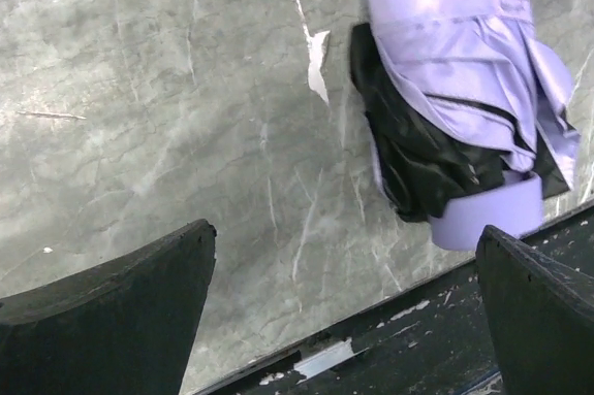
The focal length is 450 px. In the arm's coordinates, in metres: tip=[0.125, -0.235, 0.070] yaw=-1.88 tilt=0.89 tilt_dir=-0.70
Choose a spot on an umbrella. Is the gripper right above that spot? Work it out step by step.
Umbrella: pixel (463, 86)
Going straight down, the gripper lands at: (294, 207)
Error right in the picture ≈ 0.049 m
Error up in the picture ≈ 0.051 m
Picture right, in the arm's axes = (cos(yaw), sin(yaw)) = (cos(-1.88), sin(-1.88)) = (-0.304, -0.953)
Picture up, in the arm's axes = (-sin(yaw), cos(yaw)) = (0.953, -0.304)
Move = error right * picture right + error up * picture up = 0.049 * (-0.304, -0.953) + 0.051 * (0.953, -0.304) = (0.034, -0.062) m
Goal = tip + move = (0.125, -0.235) + (0.034, -0.062) = (0.159, -0.297) m
Length of the move = sqrt(0.034^2 + (-0.062)^2) = 0.071 m
Lined up (within 0.02 m)? 0.071 >= 0.02, so no
